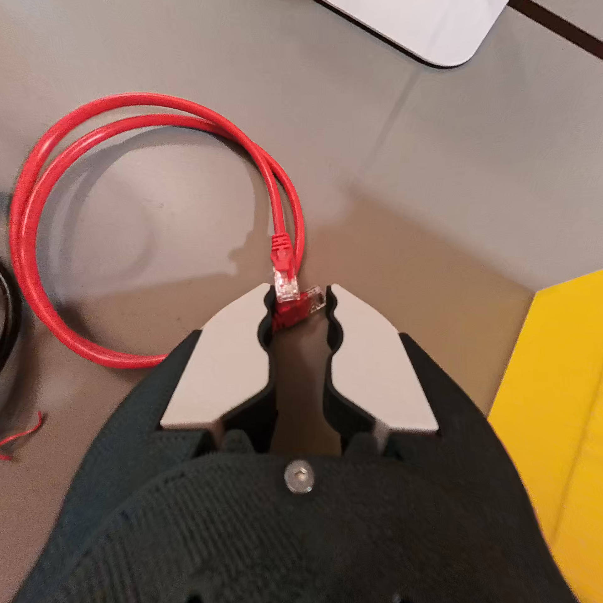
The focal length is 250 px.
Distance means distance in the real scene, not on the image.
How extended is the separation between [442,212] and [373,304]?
81 millimetres

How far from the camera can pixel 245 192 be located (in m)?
0.160

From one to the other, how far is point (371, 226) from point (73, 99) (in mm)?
208

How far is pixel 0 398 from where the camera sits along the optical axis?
0.127 meters

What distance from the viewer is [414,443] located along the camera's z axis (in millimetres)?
61

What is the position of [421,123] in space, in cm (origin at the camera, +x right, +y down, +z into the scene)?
(8.5, -12.7, 18.0)

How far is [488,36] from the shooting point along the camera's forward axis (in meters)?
0.200

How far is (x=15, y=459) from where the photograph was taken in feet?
0.402

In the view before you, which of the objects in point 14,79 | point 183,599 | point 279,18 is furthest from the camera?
point 279,18

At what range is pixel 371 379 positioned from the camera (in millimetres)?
76

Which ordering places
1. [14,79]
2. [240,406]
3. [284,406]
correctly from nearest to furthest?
[240,406], [284,406], [14,79]

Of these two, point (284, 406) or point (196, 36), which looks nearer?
point (284, 406)

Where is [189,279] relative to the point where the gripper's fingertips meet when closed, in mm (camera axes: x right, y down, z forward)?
(-65, -6, 1)

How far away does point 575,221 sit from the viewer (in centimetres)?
17.4

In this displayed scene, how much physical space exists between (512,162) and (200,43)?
0.236m

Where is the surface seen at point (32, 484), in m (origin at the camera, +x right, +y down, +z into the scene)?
(-0.129, 0.088, 0.121)

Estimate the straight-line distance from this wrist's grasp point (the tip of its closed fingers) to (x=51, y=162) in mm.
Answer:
172

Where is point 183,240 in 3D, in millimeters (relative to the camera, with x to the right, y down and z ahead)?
(-71, -36, 151)

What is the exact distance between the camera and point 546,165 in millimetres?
181

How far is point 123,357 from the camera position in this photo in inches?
5.05

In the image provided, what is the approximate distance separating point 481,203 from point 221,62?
0.671 feet

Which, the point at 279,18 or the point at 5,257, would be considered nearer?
the point at 5,257

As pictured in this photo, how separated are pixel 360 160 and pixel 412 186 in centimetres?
3.9

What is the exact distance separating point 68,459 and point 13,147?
0.602 feet

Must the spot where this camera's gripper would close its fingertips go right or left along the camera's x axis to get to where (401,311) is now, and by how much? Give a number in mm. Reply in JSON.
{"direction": "right", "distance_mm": 61}

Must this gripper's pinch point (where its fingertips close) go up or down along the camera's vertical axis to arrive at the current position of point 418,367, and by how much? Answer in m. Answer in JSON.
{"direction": "down", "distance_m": 0.028}

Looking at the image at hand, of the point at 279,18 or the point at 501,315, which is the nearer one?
the point at 501,315
